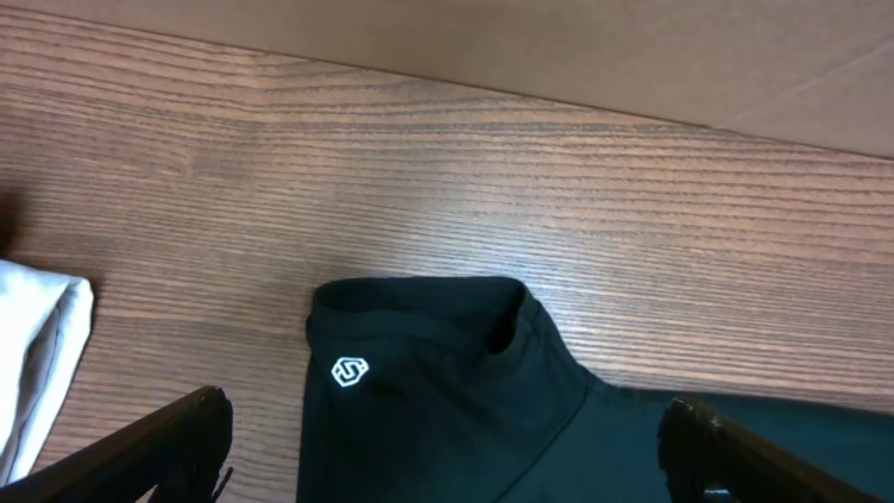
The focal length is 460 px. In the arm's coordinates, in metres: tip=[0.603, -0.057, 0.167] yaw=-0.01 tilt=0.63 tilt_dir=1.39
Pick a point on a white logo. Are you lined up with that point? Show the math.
White logo: at (349, 369)
Going straight down, the gripper lands at: (410, 358)
Error right in the image ~ -0.033 m
Error up in the image ~ -0.006 m
Image right, in the arm's axes = (cos(yaw), sin(yaw)) = (cos(-0.01), sin(-0.01)) = (1.000, -0.010)
Image up, in the arm's axes = (-sin(yaw), cos(yaw)) = (0.010, 1.000)
Move = error right * image right + error up * image up = -0.033 * (1.000, -0.010) + (-0.006) * (0.010, 1.000) = (-0.033, -0.006) m
Target = tip + move = (0.603, -0.057) + (-0.033, -0.006) = (0.570, -0.063) m
Distance to move = sqrt((-0.033)**2 + (-0.006)**2) = 0.034 m
Lined up (within 0.02 m)? 0.034 >= 0.02, so no
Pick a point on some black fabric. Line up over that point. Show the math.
Black fabric: at (477, 419)
Going straight down, the gripper lands at: (410, 358)
Error right in the image ~ 0.037 m
Error up in the image ~ -0.034 m
Image right, in the arm's axes = (cos(yaw), sin(yaw)) = (cos(-0.01), sin(-0.01)) = (1.000, -0.010)
Image up, in the arm's axes = (-sin(yaw), cos(yaw)) = (0.010, 1.000)
Move = error right * image right + error up * image up = 0.037 * (1.000, -0.010) + (-0.034) * (0.010, 1.000) = (0.037, -0.034) m
Target = tip + move = (0.603, -0.057) + (0.037, -0.034) = (0.640, -0.091) m
Distance to move = sqrt(0.037**2 + (-0.034)**2) = 0.050 m
Lined up already (within 0.02 m)? 0.050 >= 0.02, so no
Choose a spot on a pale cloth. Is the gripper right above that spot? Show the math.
Pale cloth: at (45, 298)
Going straight down, the gripper lands at: (410, 358)
Error right in the image ~ -0.174 m
Error up in the image ~ 0.027 m
Image right, in the arm's axes = (cos(yaw), sin(yaw)) = (cos(-0.01), sin(-0.01)) = (1.000, -0.010)
Image up, in the arm's axes = (-sin(yaw), cos(yaw)) = (0.010, 1.000)
Move = error right * image right + error up * image up = -0.174 * (1.000, -0.010) + 0.027 * (0.010, 1.000) = (-0.174, 0.029) m
Target = tip + move = (0.603, -0.057) + (-0.174, 0.029) = (0.429, -0.028) m
Distance to move = sqrt((-0.174)**2 + 0.029**2) = 0.176 m
Lined up (within 0.02 m)? 0.176 >= 0.02, so no
